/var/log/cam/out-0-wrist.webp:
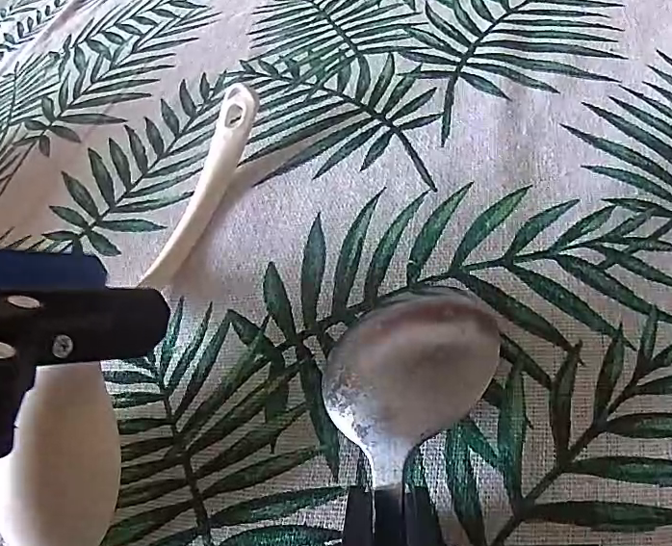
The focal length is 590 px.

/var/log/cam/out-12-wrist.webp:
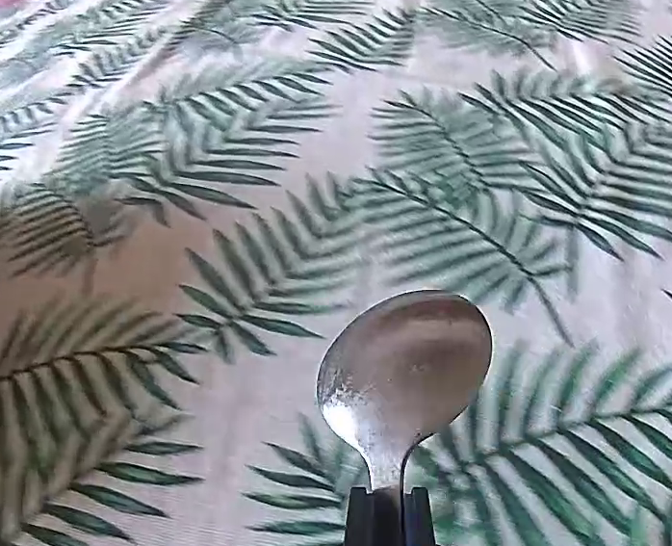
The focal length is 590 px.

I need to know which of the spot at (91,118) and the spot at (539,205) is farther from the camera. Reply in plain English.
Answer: Of the spot at (91,118) and the spot at (539,205), the more distant from the viewpoint is the spot at (91,118).
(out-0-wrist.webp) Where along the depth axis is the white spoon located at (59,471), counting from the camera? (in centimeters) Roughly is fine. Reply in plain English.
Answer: Along the camera's viewing axis, the white spoon located at (59,471) is 13 cm out.
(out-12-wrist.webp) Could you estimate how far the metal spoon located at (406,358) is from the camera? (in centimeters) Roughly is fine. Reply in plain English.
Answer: In camera coordinates, the metal spoon located at (406,358) has a depth of 15 cm.
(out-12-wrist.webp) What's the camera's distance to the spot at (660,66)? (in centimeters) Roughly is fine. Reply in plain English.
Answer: The spot at (660,66) is at a depth of 34 cm.
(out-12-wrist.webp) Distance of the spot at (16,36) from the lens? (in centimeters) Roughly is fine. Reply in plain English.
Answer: Measured from the camera, the spot at (16,36) is 58 cm away.
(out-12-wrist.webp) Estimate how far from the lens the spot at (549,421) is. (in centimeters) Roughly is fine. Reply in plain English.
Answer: From where the picture was taken, the spot at (549,421) is about 19 cm away.
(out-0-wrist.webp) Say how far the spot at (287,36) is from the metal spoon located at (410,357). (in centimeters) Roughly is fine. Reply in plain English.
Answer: Measured point to point, the spot at (287,36) and the metal spoon located at (410,357) are 19 cm apart.
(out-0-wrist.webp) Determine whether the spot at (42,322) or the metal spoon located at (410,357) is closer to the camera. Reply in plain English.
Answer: Of the spot at (42,322) and the metal spoon located at (410,357), nearest the camera position is the spot at (42,322).
